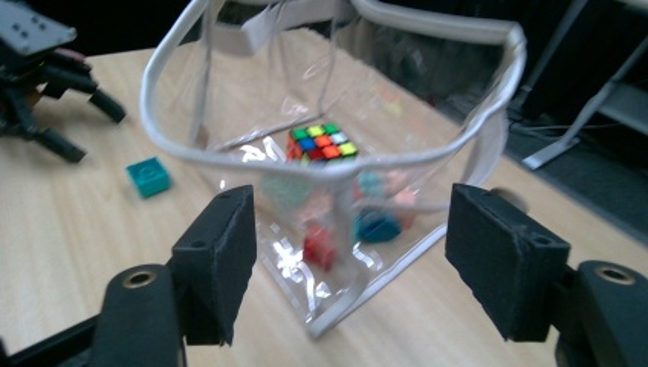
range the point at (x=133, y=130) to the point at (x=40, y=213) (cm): 14.0
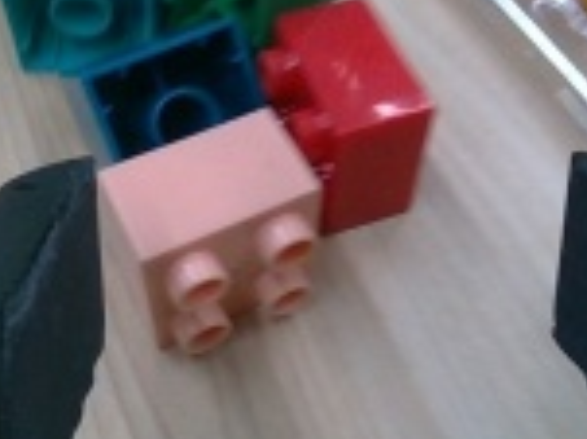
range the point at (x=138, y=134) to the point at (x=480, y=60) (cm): 8.4
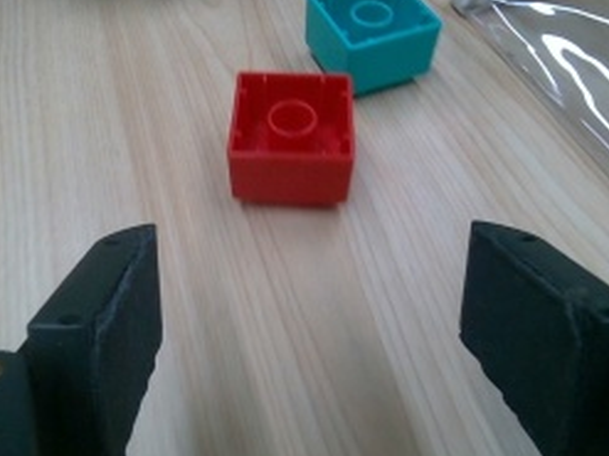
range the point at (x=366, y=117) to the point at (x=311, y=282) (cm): 6.2
